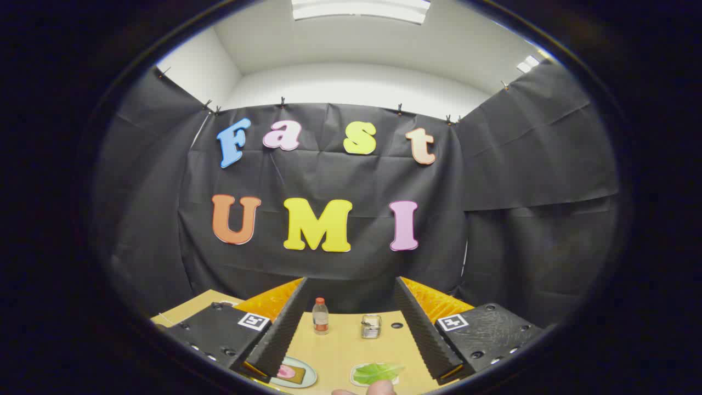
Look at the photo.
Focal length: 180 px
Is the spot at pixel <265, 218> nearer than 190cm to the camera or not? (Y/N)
Y.
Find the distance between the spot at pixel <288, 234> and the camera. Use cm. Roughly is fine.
86cm, roughly.
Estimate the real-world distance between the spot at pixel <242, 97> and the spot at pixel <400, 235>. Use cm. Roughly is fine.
I'd say 163cm.
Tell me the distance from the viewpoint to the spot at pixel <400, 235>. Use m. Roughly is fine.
That's 0.91m.
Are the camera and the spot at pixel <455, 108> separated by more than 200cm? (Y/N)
N.
